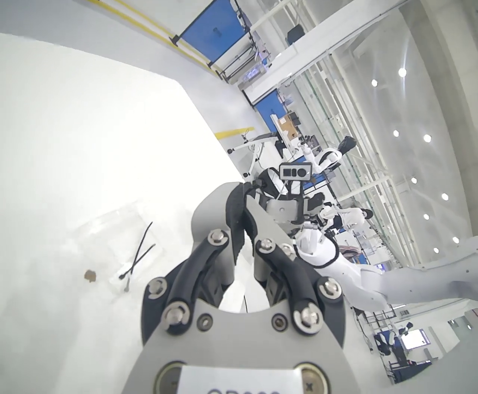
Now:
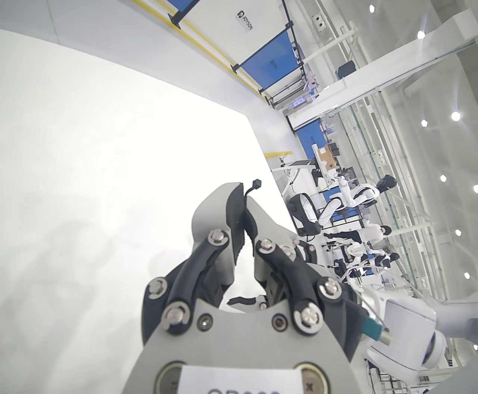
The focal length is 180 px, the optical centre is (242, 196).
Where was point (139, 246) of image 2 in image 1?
out of view
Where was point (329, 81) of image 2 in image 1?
[281, 48]
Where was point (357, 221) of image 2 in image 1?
[325, 185]
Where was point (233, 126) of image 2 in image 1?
[160, 93]
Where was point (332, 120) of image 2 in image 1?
[289, 89]
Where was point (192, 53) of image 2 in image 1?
[119, 25]
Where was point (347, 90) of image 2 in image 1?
[298, 56]
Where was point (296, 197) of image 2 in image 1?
[264, 172]
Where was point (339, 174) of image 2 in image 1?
[302, 142]
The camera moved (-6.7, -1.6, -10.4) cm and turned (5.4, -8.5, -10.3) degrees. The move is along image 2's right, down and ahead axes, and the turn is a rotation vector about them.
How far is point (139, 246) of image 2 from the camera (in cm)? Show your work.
Same point in image 1: out of view, so can't triangulate
Depth by eye ≈ 23.2 cm
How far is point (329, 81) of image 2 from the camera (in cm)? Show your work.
Same point in image 1: (281, 48)
Lens distortion: too large to triangulate
Depth by eye ≈ 438.6 cm
